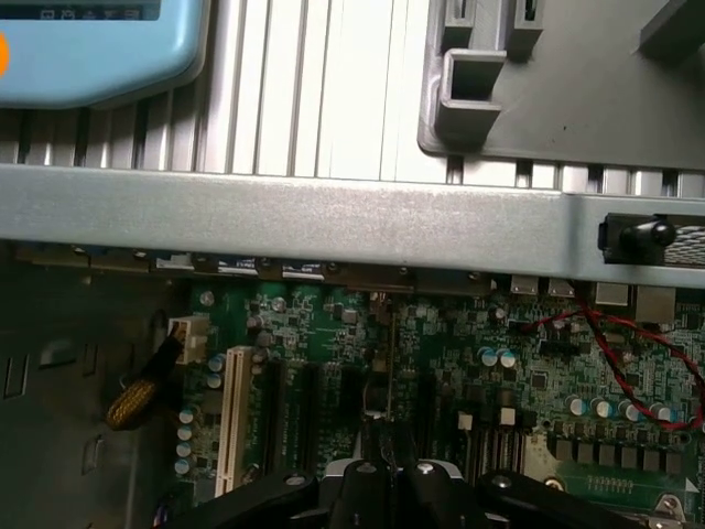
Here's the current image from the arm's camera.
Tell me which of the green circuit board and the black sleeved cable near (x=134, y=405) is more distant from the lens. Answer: green circuit board
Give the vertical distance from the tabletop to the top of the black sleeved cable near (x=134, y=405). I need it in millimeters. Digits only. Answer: 73
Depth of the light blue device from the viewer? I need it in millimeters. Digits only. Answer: 236
